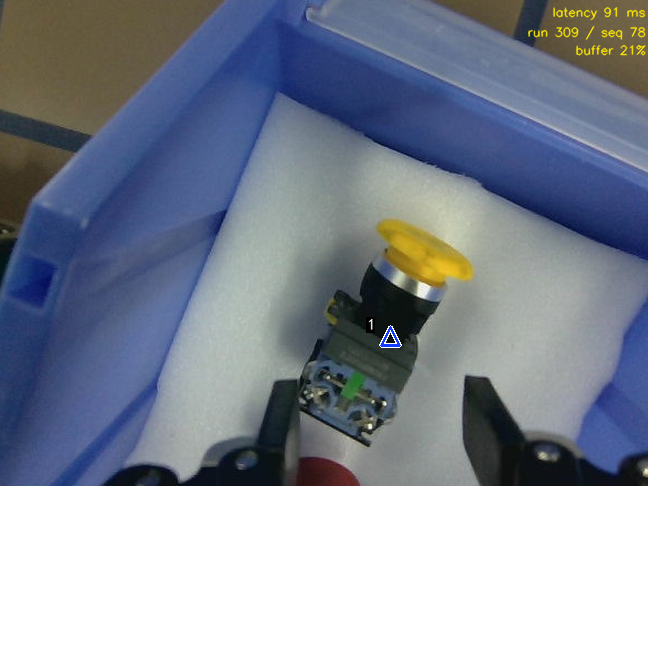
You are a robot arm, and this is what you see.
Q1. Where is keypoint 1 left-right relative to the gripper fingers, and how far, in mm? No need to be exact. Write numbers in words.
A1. Six millimetres right

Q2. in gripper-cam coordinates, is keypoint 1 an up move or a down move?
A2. Up

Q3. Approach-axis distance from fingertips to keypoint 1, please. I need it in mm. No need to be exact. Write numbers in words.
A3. Thirty-four millimetres

